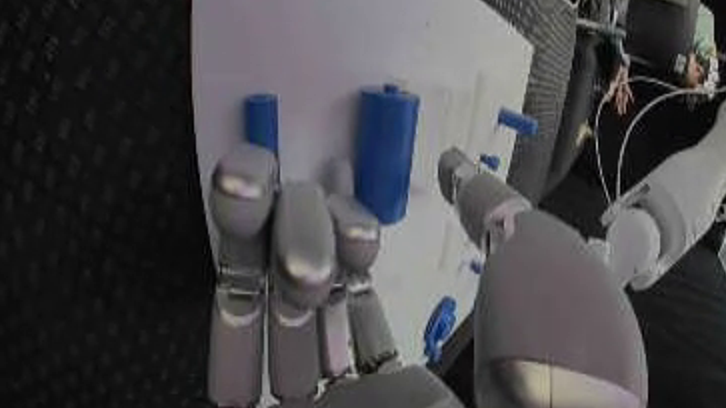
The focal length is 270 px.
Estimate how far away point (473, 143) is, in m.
0.259
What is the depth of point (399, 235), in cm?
21.9
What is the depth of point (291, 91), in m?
0.116
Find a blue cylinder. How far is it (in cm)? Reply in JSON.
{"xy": [389, 115], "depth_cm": 12.9}
